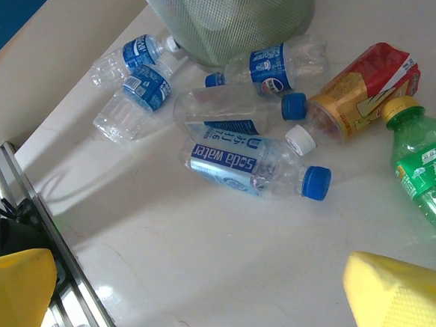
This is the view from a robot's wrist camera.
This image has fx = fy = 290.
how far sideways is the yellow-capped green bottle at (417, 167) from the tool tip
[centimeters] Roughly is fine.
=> It's 17 centimeters to the right.
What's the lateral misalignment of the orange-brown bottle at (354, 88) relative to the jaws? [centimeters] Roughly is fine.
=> 15 centimeters to the right to line up with the orange-brown bottle at (354, 88).
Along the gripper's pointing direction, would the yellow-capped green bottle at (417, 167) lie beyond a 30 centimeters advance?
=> No.
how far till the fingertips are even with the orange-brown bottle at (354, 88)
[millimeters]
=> 214 millimeters in the pointing direction.
